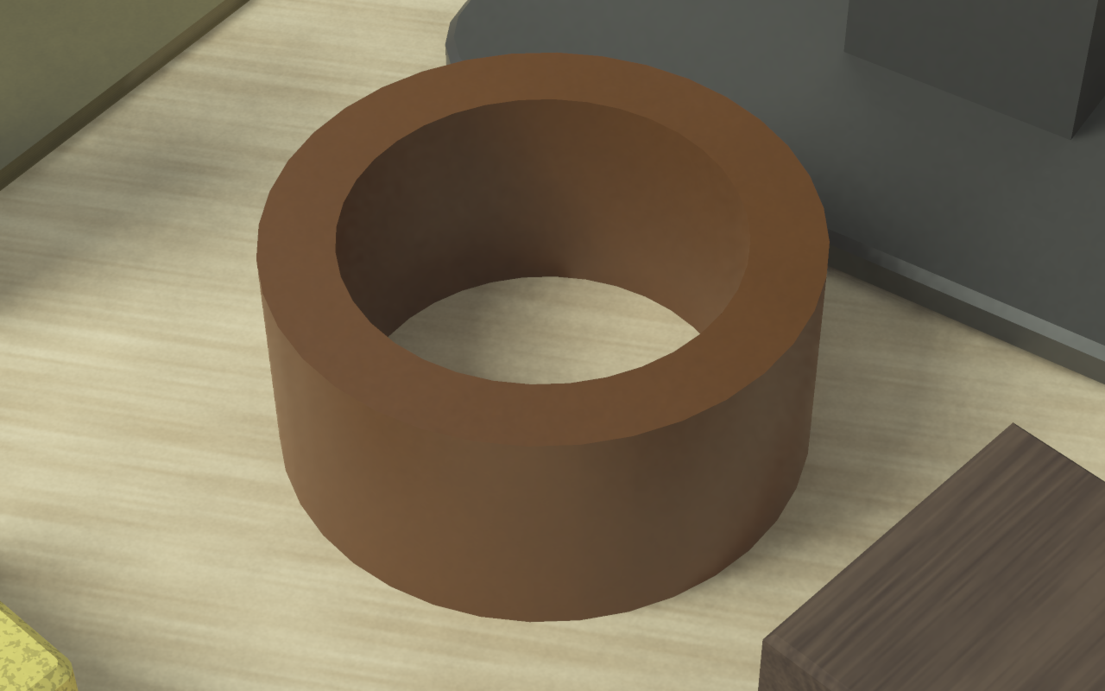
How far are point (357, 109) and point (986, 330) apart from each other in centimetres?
13.4

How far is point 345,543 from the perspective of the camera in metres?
0.447

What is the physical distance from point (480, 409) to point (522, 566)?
3.4cm

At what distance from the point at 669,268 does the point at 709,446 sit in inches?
3.01

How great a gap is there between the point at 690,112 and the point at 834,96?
0.071 m

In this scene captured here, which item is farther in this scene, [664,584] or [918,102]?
[918,102]

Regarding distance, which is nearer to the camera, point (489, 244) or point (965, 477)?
point (965, 477)

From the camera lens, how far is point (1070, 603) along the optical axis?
0.364 meters

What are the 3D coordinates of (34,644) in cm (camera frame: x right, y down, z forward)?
(-8.5, 4.9, 39.3)

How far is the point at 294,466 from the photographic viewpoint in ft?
1.484

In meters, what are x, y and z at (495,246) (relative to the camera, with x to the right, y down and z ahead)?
(-0.012, -0.020, 0.494)

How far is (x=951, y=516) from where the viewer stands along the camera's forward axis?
0.376 meters

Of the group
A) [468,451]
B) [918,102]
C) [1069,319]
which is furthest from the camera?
[918,102]

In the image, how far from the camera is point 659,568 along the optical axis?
1.428 feet

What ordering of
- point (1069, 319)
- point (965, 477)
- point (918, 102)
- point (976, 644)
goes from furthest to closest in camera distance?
point (918, 102) → point (1069, 319) → point (965, 477) → point (976, 644)

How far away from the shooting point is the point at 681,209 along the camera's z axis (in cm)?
47.3

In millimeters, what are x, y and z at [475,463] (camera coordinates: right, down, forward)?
(-13, 20, 410)

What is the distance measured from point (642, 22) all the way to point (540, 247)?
75mm

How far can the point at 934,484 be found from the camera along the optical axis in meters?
0.462

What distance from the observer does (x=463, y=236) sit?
489mm

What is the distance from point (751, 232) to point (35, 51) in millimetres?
192

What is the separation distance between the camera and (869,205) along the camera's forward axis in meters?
0.501
